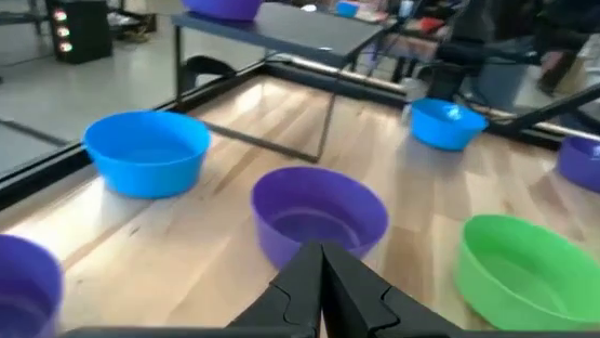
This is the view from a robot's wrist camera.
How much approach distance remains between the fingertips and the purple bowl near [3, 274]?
9.4 cm
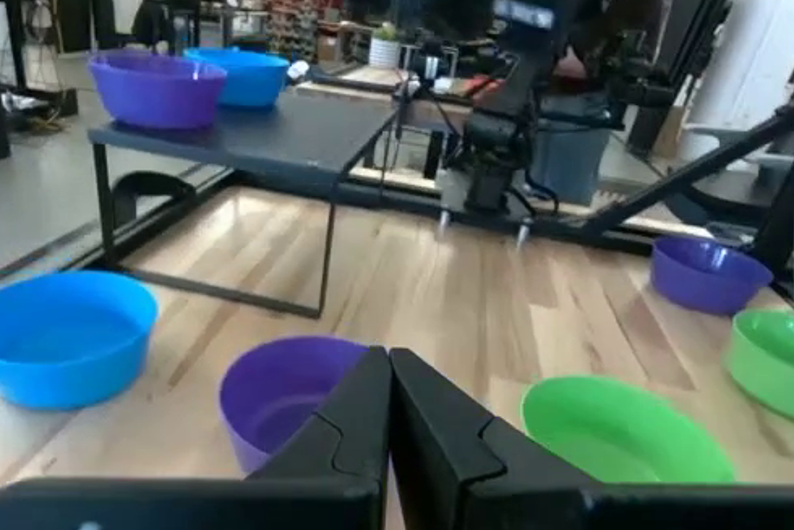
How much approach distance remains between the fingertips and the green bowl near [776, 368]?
25.5 cm
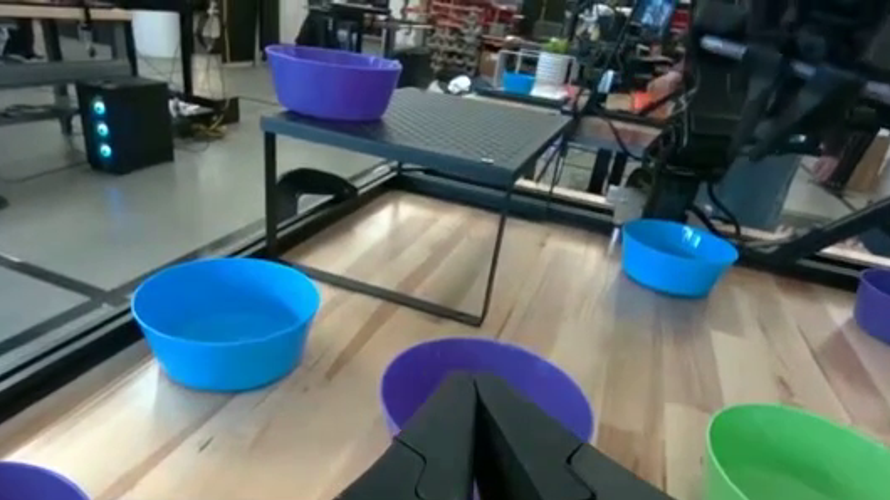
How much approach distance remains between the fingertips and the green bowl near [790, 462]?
17.5 cm
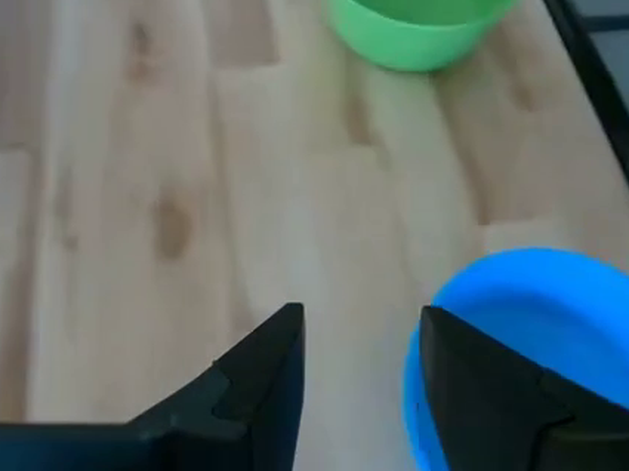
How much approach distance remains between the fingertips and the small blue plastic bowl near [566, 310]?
10.1 cm
